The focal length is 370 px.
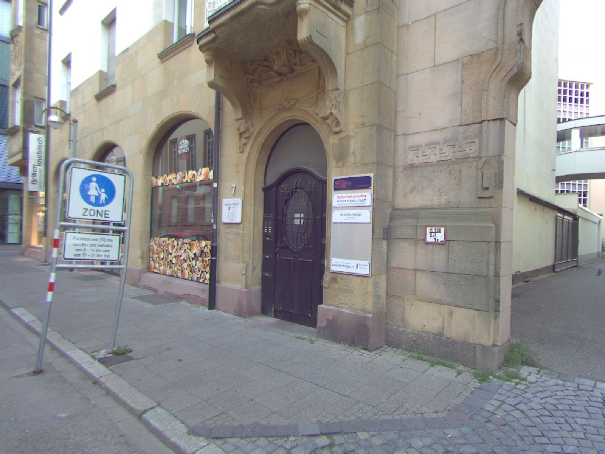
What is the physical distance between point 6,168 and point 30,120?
609 inches

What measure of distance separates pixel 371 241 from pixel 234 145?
3191 millimetres

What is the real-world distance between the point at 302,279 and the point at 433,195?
91.9 inches

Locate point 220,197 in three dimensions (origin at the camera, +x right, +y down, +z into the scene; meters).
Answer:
(-1.44, -0.51, 6.66)

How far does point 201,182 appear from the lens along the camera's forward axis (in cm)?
825

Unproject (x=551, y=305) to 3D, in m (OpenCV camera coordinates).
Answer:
(4.20, 1.28, 6.11)

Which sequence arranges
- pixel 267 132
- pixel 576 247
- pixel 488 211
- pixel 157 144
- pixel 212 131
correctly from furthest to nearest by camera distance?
1. pixel 576 247
2. pixel 157 144
3. pixel 212 131
4. pixel 267 132
5. pixel 488 211

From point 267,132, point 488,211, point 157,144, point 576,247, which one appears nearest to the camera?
point 488,211

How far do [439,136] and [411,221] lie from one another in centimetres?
101

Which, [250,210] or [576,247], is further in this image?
[576,247]

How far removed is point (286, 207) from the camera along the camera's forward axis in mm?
6761

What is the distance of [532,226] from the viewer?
10925mm

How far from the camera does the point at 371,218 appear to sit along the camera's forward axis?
177 inches

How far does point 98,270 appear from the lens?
11054mm

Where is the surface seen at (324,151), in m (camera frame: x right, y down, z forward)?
(0.30, -1.00, 5.17)

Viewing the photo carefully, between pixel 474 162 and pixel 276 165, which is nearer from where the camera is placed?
pixel 474 162

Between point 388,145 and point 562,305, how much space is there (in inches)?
172

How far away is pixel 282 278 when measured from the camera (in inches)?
236

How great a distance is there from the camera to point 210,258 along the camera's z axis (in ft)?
22.0

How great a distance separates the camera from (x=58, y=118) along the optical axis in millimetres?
11829

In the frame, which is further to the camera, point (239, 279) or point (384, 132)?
point (239, 279)

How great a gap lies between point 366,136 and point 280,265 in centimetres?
258

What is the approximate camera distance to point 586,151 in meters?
18.0
